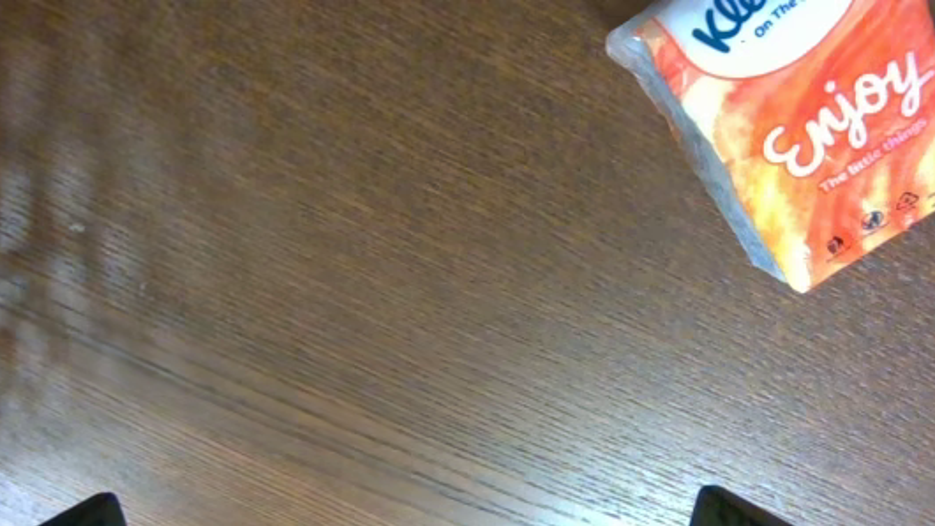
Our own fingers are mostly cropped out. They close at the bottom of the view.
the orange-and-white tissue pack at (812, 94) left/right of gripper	right
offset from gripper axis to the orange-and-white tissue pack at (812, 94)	3.2 in to the right, then 2.5 in up
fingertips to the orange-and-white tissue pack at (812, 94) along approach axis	2.1 in
